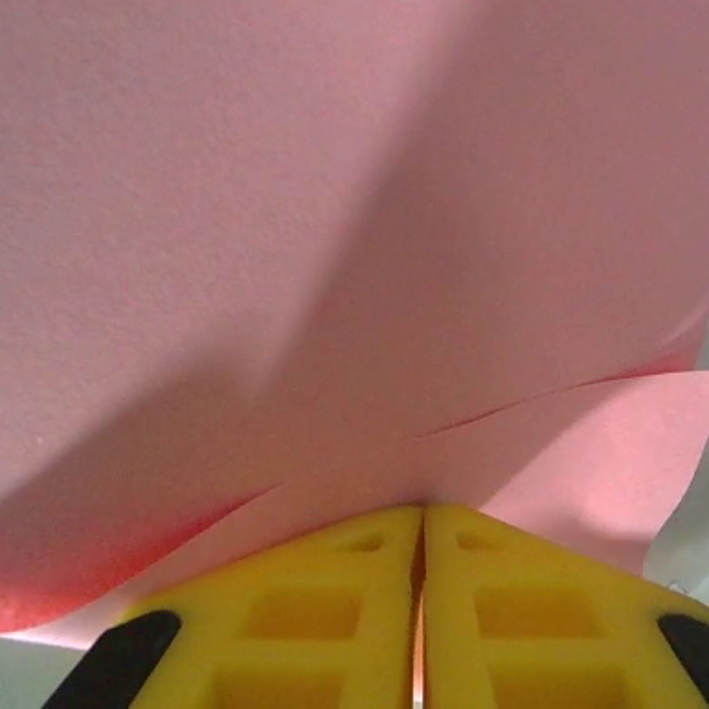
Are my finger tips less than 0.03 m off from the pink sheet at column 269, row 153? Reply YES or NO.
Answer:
NO.
